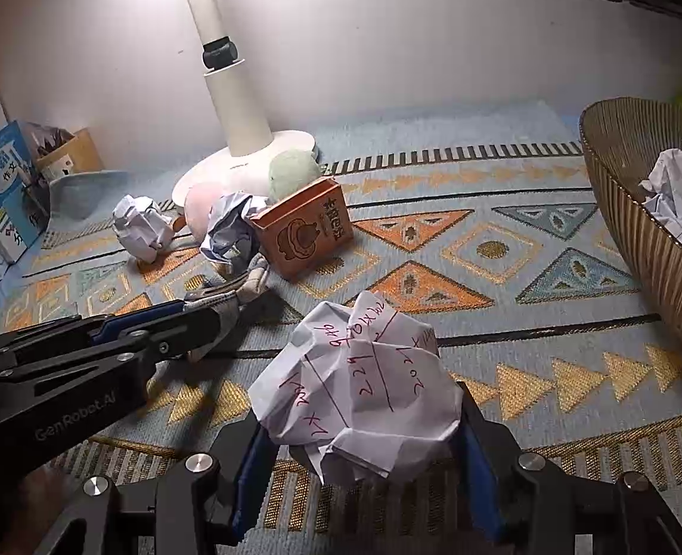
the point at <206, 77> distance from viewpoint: 0.312 metres.
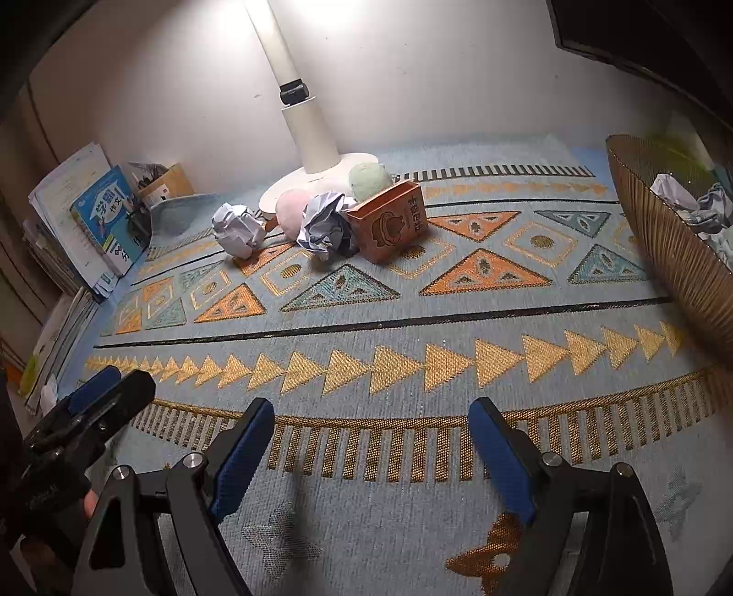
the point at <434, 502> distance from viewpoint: 0.098 metres.
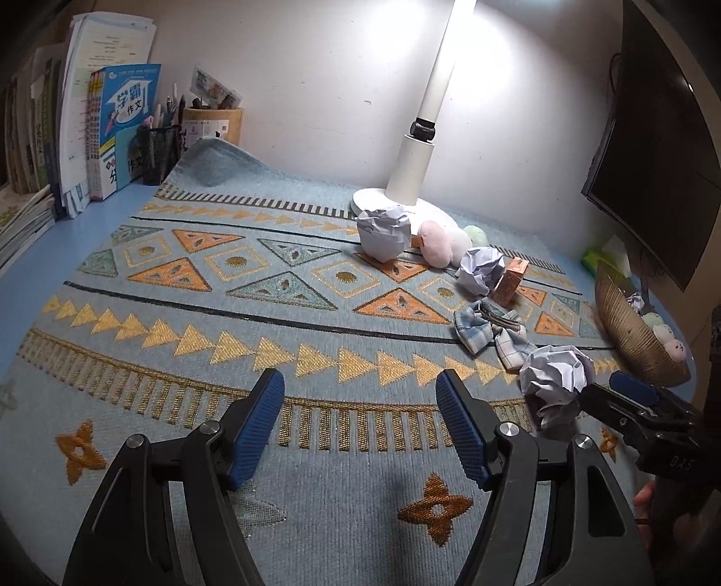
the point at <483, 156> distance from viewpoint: 0.400 metres.
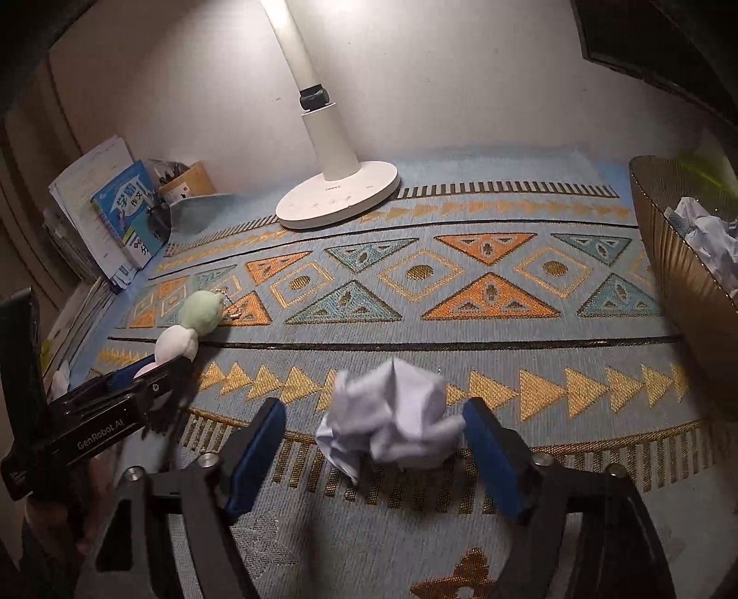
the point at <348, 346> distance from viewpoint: 0.172 metres.
